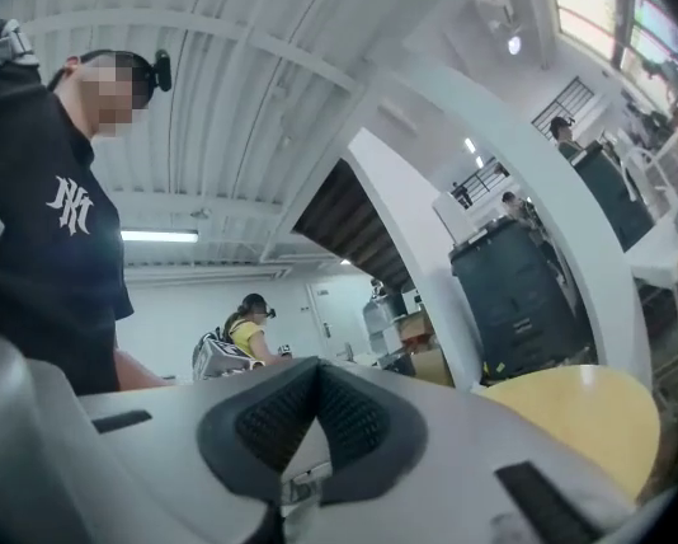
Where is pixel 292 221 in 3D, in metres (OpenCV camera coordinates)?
(-0.599, -0.655, 2.402)

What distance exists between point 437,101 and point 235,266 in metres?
3.374

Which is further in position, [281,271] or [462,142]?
[462,142]

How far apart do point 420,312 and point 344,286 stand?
2964mm

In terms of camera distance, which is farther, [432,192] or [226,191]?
[432,192]

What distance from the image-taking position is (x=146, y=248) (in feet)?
6.530

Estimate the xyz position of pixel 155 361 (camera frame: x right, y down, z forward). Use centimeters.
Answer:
(-276.5, 144.9, 206.9)

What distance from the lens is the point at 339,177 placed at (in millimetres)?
2049

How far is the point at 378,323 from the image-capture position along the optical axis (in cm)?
242.2

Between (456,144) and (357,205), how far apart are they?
16.451 feet

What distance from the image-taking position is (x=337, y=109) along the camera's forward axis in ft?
4.395

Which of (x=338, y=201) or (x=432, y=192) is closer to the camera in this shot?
(x=338, y=201)

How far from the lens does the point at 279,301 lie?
3.589 metres

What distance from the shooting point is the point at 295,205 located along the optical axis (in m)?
2.133

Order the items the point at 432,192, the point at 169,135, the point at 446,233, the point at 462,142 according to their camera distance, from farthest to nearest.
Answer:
the point at 462,142 > the point at 432,192 > the point at 446,233 > the point at 169,135

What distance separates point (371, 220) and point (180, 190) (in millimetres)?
2317

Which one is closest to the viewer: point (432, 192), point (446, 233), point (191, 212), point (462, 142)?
point (191, 212)

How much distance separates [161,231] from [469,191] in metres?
7.166

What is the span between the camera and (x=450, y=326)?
43.98 inches

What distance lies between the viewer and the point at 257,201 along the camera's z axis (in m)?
2.148

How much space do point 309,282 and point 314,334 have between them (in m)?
1.106

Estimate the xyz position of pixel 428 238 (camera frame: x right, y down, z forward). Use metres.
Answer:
(0.773, -0.281, 1.586)

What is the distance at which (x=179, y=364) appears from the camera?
227.4 cm
